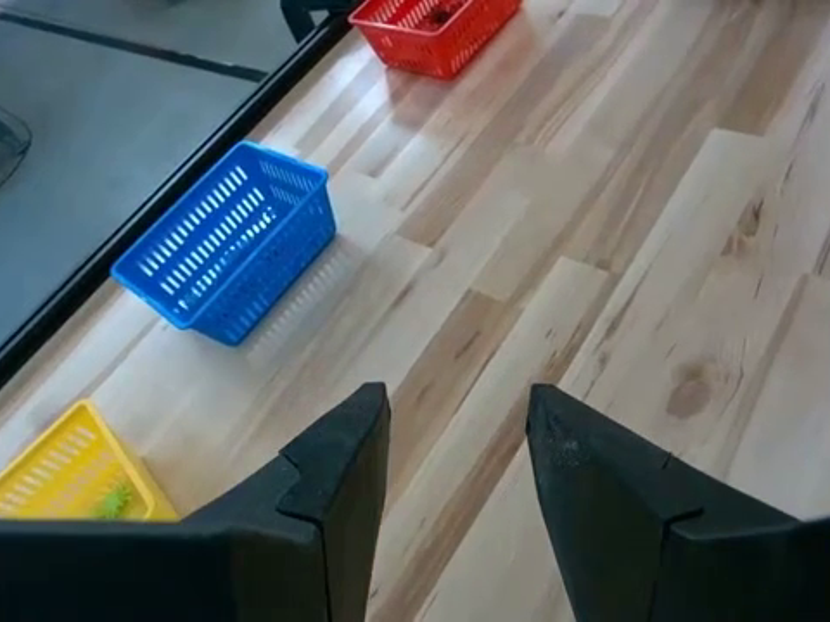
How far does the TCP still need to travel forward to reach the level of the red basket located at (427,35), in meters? 0.432 meters
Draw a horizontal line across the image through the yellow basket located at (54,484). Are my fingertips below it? No
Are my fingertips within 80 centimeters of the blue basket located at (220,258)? Yes
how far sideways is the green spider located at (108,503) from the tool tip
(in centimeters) Left 21.7 centimeters
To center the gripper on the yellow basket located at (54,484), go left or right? Left
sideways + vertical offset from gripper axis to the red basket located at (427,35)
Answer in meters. Right 0.001 meters; up 0.118 meters
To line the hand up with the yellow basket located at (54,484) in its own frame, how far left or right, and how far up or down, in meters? Left 0.247 meters; down 0.174 meters
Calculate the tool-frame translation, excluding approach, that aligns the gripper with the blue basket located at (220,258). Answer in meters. Left 0.176 meters; down 0.062 meters
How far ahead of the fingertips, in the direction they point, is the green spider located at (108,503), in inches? 8.3 inches
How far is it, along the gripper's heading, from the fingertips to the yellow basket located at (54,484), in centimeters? 20.7 centimeters
